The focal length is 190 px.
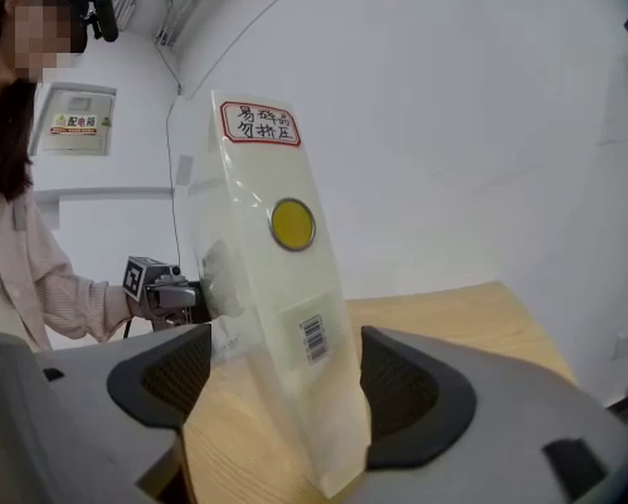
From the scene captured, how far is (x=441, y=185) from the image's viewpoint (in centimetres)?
44.8

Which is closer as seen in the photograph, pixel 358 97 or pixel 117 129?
pixel 358 97

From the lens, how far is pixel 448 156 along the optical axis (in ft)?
1.366

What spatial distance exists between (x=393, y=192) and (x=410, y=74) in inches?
13.66

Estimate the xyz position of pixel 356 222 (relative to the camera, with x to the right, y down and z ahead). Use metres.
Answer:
(0.133, -0.089, 0.580)

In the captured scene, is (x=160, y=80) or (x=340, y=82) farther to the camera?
(x=160, y=80)

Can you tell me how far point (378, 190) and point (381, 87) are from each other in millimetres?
310

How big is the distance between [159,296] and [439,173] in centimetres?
67.2

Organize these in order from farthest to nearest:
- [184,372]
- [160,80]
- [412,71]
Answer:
[160,80], [412,71], [184,372]

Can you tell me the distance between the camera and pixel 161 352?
46mm

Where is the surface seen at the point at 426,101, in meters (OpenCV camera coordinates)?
(0.321, -0.390, 0.392)

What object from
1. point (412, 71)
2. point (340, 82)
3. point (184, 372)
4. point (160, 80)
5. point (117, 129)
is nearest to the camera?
point (184, 372)

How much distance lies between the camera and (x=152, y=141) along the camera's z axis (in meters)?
0.737

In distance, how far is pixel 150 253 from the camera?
749mm

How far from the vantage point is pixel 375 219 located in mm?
554

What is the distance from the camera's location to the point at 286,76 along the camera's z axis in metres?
0.529

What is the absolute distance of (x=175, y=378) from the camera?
5.0cm

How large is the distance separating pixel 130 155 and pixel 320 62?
3.398 feet

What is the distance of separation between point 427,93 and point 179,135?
48.70 inches

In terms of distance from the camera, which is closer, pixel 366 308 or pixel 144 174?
pixel 366 308

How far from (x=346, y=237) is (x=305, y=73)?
59.6 centimetres

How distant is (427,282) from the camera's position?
53.1 centimetres

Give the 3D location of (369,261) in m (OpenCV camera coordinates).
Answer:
(0.173, 0.031, 0.594)
